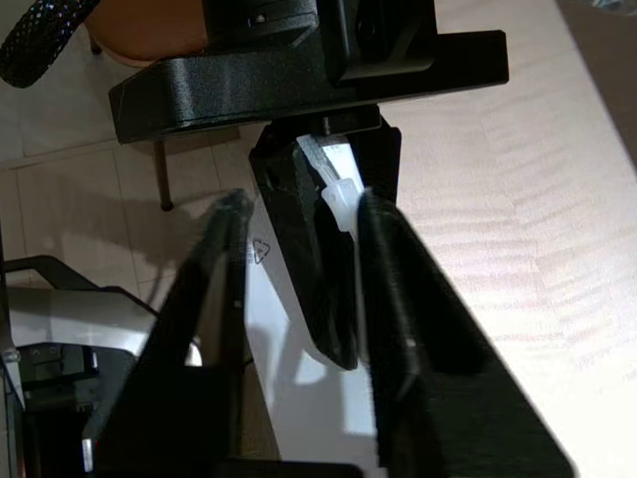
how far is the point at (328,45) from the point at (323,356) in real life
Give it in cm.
That's roughly 9.6 centimeters.
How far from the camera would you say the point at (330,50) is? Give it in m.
0.122 meters or so.
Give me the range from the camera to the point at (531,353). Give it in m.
About 0.296 meters.
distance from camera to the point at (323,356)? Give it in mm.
Estimated at 173 millimeters.
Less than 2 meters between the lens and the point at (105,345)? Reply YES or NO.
YES
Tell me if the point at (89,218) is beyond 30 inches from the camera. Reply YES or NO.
YES
